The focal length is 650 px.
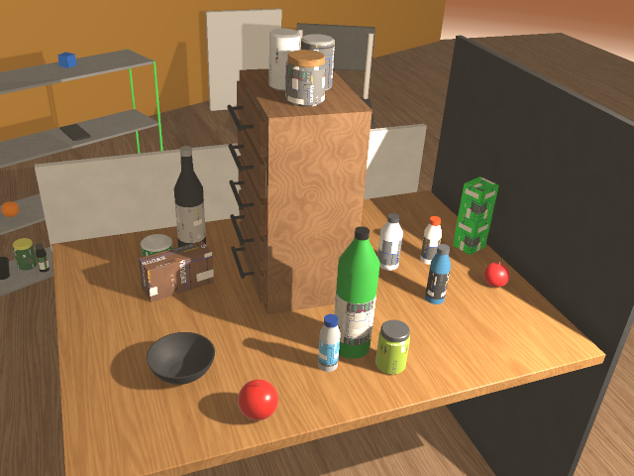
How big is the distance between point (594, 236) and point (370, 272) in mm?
566

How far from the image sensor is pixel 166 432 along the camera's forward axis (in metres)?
1.251

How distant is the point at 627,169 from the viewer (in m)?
1.385

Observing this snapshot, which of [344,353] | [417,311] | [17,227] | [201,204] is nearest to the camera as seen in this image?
[344,353]

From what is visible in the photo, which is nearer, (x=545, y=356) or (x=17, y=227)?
(x=545, y=356)

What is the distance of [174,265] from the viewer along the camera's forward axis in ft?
5.170

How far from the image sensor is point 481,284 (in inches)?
67.78

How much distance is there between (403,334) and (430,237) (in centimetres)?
44.7

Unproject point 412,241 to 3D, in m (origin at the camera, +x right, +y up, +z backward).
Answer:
(0.279, -0.010, -1.887)

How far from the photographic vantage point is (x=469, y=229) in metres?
1.810

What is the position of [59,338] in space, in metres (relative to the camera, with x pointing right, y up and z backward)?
(-0.581, -0.227, -1.463)

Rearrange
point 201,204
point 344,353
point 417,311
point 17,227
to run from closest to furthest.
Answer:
1. point 344,353
2. point 417,311
3. point 201,204
4. point 17,227

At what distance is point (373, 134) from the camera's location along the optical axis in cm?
208.6

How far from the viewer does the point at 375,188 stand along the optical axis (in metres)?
2.202

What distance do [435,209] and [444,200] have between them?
8.1 centimetres

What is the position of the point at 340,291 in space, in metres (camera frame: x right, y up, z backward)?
(0.050, -0.113, -1.377)

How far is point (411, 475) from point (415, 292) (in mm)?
724

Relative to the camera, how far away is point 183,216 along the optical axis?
5.605 ft

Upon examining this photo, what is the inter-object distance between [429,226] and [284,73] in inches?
23.33

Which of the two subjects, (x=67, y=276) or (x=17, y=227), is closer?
(x=67, y=276)

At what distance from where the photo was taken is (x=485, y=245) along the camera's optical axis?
6.193ft

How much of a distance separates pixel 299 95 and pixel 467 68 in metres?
0.740
